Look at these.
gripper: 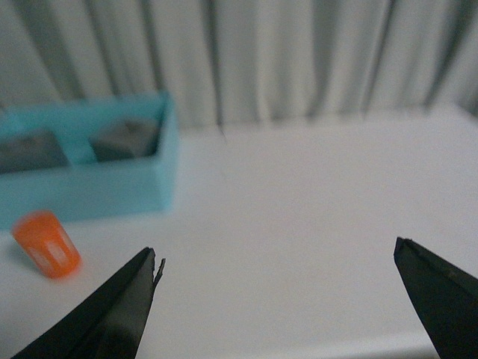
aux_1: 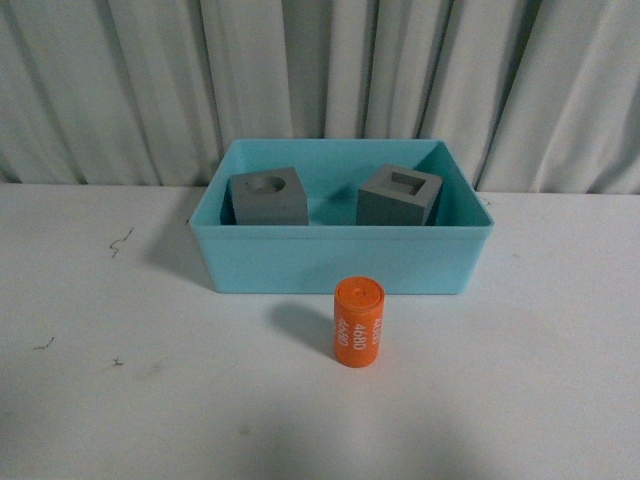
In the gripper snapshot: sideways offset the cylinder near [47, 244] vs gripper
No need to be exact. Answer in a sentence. Measured left/right from the fingertips, the cylinder near [47, 244] sits 23 centimetres to the left.
